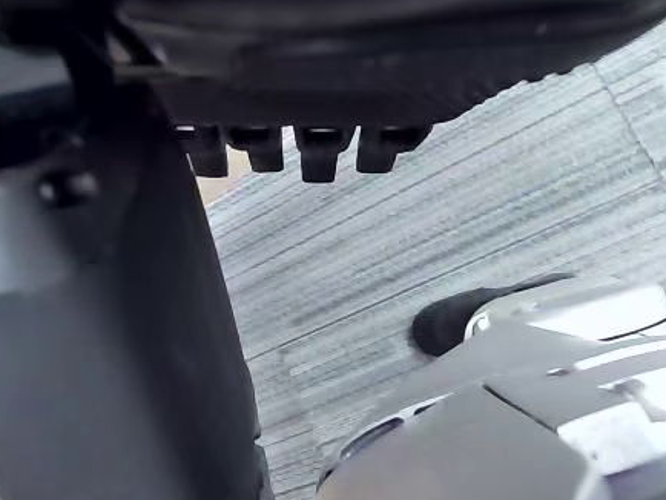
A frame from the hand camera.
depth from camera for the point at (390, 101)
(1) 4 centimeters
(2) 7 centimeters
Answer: 2
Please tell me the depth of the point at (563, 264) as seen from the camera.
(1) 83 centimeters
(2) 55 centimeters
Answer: 2
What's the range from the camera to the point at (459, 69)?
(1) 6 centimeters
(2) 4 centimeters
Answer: 1
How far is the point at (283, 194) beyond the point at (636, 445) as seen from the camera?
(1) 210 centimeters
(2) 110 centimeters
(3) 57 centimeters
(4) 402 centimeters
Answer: 3
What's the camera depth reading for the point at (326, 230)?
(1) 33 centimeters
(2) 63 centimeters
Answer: 2
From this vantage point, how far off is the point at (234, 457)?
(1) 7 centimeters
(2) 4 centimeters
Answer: 1
